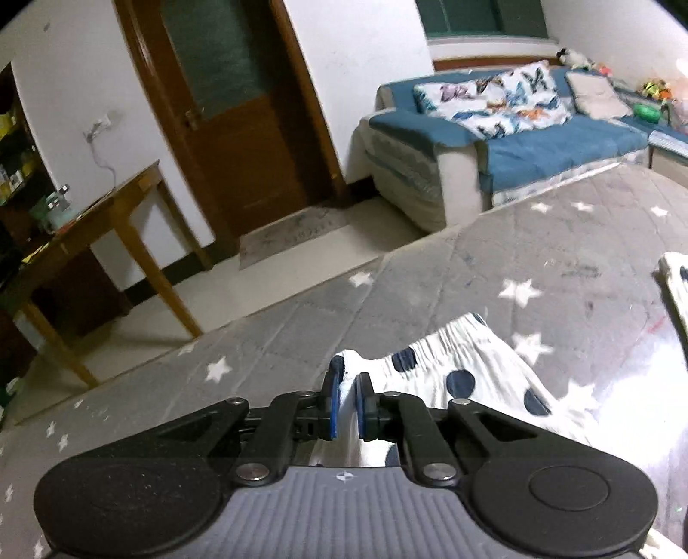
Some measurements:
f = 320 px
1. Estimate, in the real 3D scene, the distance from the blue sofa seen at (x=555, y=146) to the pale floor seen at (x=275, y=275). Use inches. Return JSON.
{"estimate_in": 63.0}
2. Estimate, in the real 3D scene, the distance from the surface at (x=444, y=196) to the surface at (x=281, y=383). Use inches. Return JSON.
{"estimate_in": 43.9}
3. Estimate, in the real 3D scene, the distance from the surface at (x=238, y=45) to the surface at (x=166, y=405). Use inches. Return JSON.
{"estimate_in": 77.8}
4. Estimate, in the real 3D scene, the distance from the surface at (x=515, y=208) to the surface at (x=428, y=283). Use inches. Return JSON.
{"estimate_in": 5.6}
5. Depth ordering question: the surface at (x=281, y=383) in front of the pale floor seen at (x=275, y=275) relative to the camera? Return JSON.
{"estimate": true}
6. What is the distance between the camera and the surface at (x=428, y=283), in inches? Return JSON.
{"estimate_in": 9.3}
